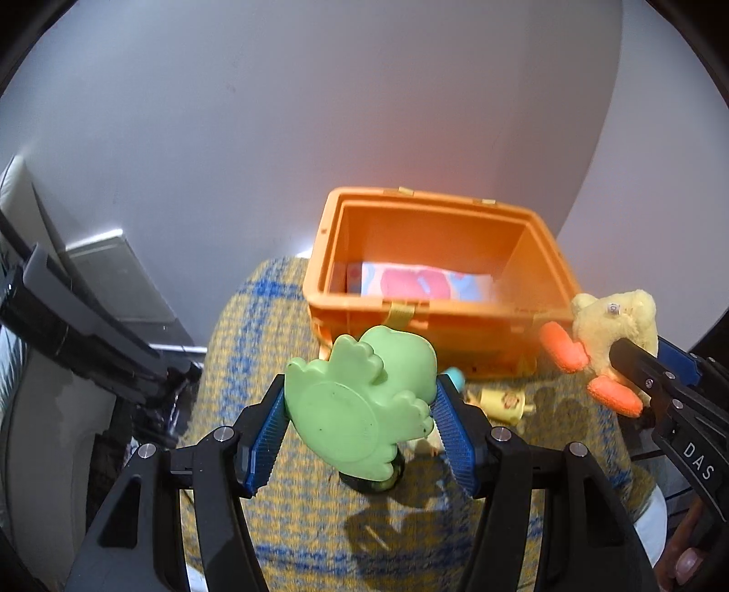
please estimate depth for the surface at (152, 188)
Give it in cm. Format: JSON
Answer: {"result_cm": 43.6}
please estimate depth for the surface at (319, 409)
Give it in cm. Format: JSON
Answer: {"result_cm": 9.1}
please estimate depth for the surface at (256, 254)
Give it in cm. Format: JSON
Answer: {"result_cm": 54.9}
